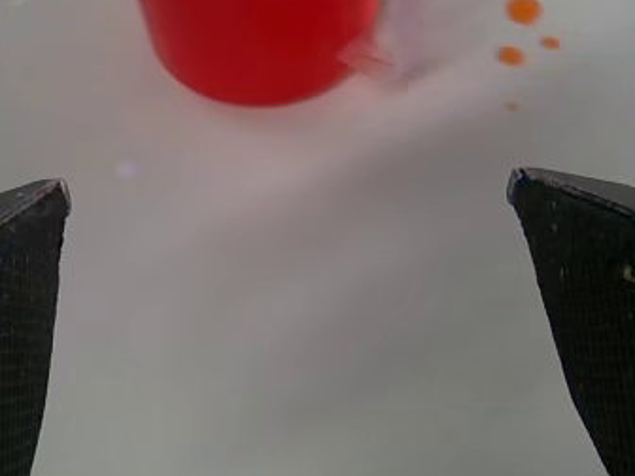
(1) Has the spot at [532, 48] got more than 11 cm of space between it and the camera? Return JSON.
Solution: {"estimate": true}
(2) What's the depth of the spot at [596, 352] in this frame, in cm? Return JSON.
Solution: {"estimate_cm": 8.7}
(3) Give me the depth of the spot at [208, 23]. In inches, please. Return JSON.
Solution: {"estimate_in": 9.1}
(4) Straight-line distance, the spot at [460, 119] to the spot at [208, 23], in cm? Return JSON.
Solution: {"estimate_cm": 8.8}
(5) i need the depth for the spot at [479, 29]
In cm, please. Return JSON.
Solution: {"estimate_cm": 26.8}
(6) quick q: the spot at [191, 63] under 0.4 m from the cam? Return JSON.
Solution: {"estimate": true}
